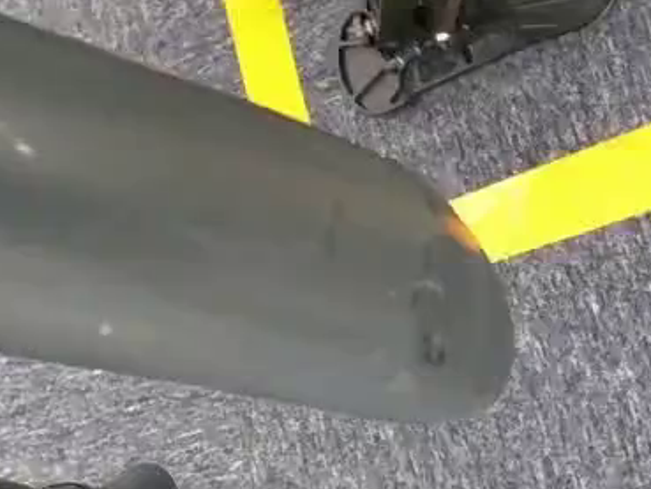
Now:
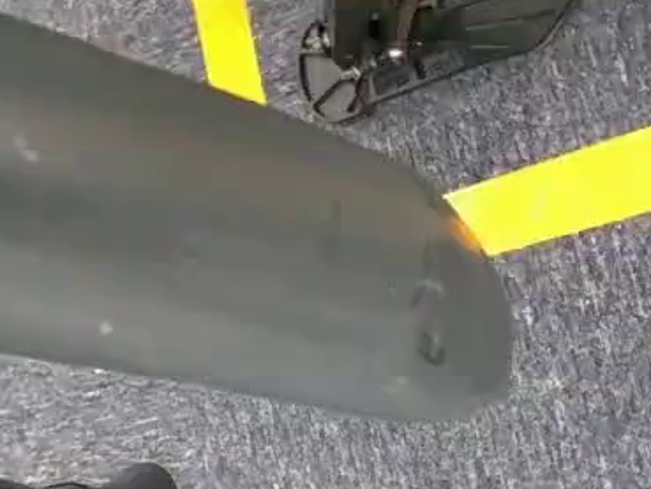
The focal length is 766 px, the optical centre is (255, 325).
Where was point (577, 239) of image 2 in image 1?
[644, 220]
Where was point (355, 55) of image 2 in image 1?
[399, 43]
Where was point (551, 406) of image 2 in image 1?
[624, 398]
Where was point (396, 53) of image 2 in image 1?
[443, 38]
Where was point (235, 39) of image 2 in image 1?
[268, 38]
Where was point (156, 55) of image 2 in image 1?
[188, 60]
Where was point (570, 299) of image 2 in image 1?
[640, 284]
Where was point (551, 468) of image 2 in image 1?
[627, 464]
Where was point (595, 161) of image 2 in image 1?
out of view
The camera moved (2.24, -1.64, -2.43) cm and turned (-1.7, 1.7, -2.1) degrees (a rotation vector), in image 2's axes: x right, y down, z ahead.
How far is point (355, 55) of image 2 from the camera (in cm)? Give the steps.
Match in image 1: (399, 43)
Lens distortion: small
With the camera's turn undone = (399, 43) rotated by (1.7, -1.7, 2.1) degrees = (388, 24)
Shift in x = 388 - 355 = 33 px
Pixels from centre = 388 - 255 = 133 px
Depth = (focal length * move right - pixels from centre * move ahead) / shift = (766 * 2.24 - 133 * (-2.43)) / 33 = (1715.84 - (-323.19)) / 33 = 2039.03 / 33 = 61.8 cm
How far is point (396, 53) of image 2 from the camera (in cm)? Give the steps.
Match in image 1: (443, 38)
Lens distortion: small
With the camera's turn undone = (443, 38) rotated by (1.7, -1.7, 2.1) degrees = (432, 21)
Shift in x = 432 - 396 = 36 px
Pixels from centre = 432 - 255 = 177 px
Depth = (focal length * move right - pixels from centre * move ahead) / shift = (766 * 2.24 - 177 * (-2.43)) / 36 = (1715.84 - (-430.11)) / 36 = 2145.95 / 36 = 59.6 cm
